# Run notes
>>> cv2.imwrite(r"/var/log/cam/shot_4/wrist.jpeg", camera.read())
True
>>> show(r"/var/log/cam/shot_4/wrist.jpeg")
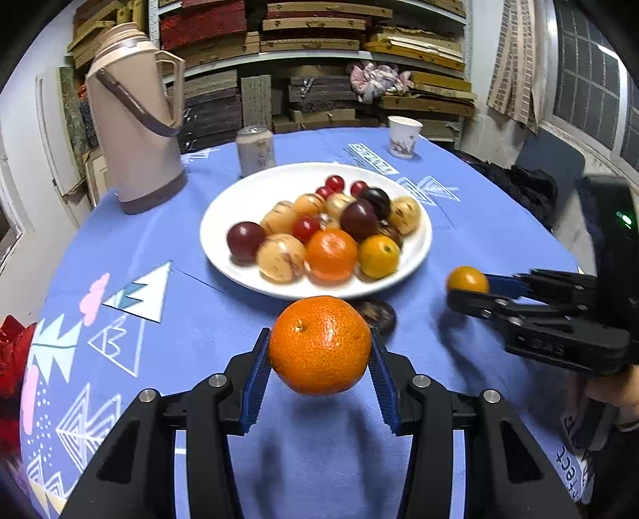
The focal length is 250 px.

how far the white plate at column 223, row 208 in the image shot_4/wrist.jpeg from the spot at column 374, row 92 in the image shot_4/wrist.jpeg approx. 1.234 m
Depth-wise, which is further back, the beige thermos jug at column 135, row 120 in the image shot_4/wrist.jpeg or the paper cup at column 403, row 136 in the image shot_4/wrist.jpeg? the paper cup
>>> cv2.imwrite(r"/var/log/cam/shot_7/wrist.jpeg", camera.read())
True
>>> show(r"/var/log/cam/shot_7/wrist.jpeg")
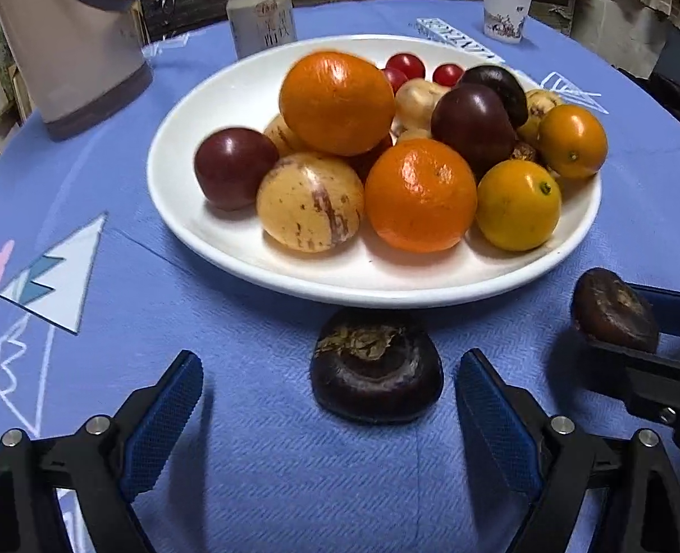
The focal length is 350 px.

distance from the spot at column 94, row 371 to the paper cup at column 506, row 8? approx. 0.524 m
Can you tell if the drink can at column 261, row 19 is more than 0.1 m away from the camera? yes
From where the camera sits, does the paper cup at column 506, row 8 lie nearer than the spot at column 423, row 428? no
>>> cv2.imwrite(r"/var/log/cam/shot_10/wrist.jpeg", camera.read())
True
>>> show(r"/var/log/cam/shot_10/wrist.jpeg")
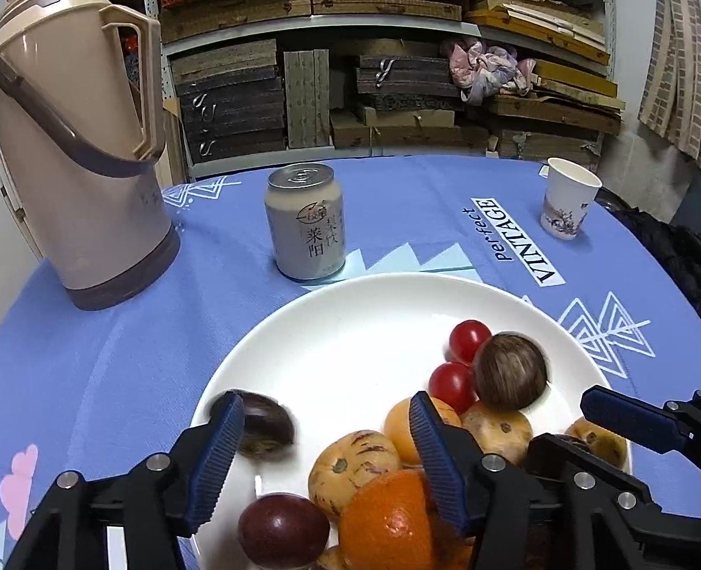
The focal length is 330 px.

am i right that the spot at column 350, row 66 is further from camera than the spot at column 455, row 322 yes
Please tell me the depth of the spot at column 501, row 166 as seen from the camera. approx. 0.501 m
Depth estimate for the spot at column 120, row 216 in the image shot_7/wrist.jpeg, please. approx. 0.189 m
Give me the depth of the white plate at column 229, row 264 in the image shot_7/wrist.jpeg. approx. 0.111 m
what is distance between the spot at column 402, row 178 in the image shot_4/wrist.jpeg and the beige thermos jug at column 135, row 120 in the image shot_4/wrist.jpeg approx. 0.471 m
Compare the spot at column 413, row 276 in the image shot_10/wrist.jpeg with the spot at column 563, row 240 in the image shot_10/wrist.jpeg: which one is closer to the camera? the spot at column 413, row 276 in the image shot_10/wrist.jpeg
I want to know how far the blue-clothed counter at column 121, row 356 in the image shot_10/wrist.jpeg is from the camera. approx. 0.227 m
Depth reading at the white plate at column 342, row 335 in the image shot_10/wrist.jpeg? approx. 0.221 m
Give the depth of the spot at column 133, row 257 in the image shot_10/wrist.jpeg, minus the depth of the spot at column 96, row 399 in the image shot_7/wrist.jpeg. 0.153 m
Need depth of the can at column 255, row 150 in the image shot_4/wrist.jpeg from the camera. approx. 0.355 m
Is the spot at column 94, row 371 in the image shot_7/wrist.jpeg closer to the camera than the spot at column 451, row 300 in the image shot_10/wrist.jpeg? yes
